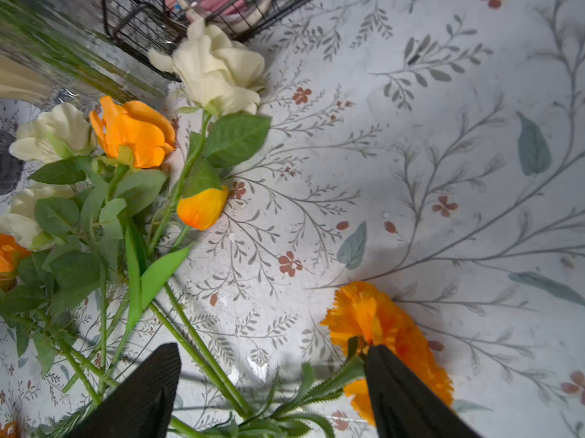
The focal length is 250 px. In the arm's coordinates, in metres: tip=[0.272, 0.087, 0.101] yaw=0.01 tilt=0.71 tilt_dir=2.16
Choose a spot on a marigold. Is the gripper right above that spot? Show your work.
Marigold: at (368, 316)
Going straight down, the gripper lands at: (331, 305)
Error right in the image ≈ 0.029 m
Error up in the image ≈ 0.006 m, ignoring height (the point only appears below the landing spot because of the viewpoint)
Image right, in the arm's axes = (cos(yaw), sin(yaw)) = (cos(0.01), sin(0.01)) = (1.000, 0.010)
Image up, in the arm's axes = (-sin(yaw), cos(yaw)) = (-0.010, 1.000)
Move = error right × image right + error up × image up = 0.029 × (1.000, 0.010) + 0.006 × (-0.010, 1.000) = (0.029, 0.006) m
New position = tip + move = (0.272, 0.087) + (0.029, 0.006) = (0.301, 0.093) m
Distance to move = √(0.029² + 0.006²) = 0.030 m
Lined up (within 0.02 m)? 0.030 ≥ 0.02, so no
